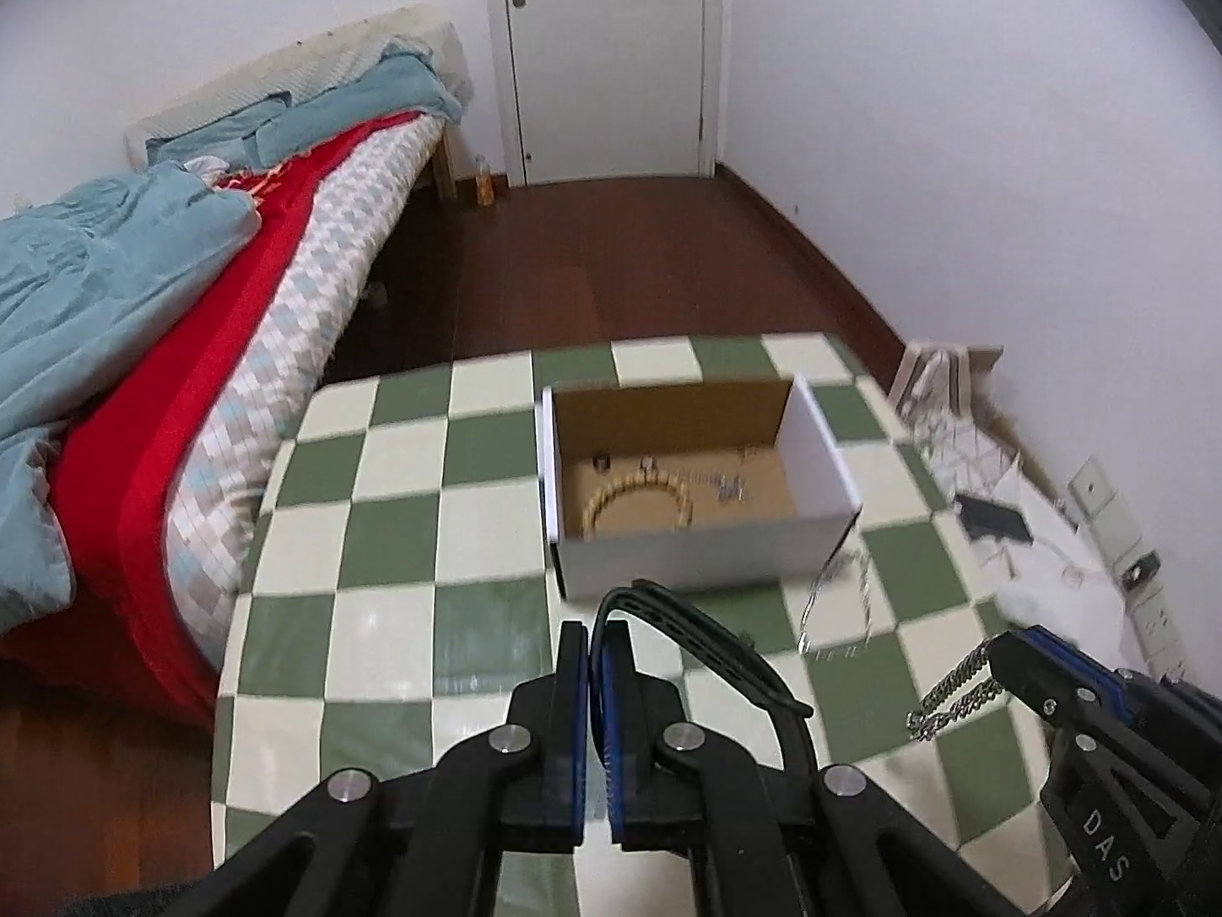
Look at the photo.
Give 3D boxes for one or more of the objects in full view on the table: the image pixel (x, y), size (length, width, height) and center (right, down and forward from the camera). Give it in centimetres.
1. white cardboard box: [804, 501], [19.1, 13.3, 7.2], [5.3, 1.5, 34.0] cm

